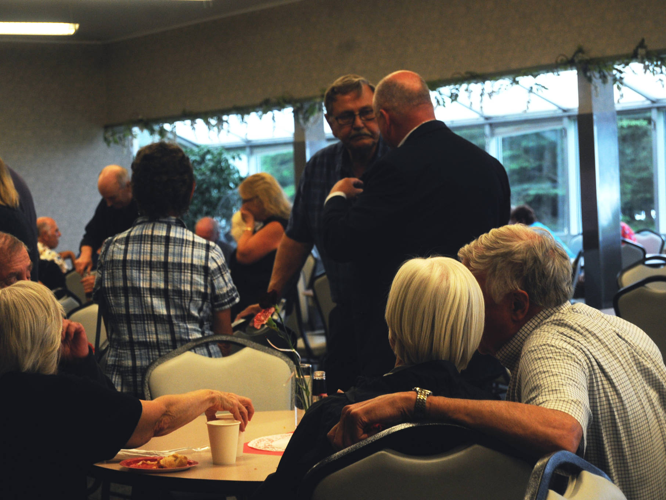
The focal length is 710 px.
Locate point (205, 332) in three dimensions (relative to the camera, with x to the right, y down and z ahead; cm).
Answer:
(-50, 33, 278)

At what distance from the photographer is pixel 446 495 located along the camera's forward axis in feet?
3.85

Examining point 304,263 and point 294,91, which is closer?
point 304,263

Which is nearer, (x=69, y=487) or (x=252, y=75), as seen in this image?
(x=69, y=487)

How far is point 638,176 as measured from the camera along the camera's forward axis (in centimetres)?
1196

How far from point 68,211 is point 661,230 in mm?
9305

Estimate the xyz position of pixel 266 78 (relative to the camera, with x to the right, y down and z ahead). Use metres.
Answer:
(-0.78, -1.99, 8.23)

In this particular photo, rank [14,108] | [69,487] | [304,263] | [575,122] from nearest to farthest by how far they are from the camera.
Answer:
[69,487] → [304,263] → [14,108] → [575,122]

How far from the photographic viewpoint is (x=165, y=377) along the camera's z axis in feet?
8.28

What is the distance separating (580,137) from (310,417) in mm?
5990

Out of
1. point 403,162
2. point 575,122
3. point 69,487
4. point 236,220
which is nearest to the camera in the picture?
point 69,487

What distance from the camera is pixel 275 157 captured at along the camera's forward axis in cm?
1419

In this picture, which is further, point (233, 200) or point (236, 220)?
point (233, 200)

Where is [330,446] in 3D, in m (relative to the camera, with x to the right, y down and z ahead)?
(-0.01, 0.38, 1.36)

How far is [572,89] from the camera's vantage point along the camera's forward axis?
710cm

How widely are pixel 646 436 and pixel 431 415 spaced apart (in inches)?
21.6

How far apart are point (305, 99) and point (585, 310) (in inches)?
260

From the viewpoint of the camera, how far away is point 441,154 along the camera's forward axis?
2.38 metres

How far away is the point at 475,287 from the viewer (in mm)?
1446

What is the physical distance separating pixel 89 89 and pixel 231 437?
887 centimetres

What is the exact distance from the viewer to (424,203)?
7.69 ft

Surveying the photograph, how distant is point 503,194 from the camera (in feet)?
8.38

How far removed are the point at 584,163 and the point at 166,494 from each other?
5.49 m
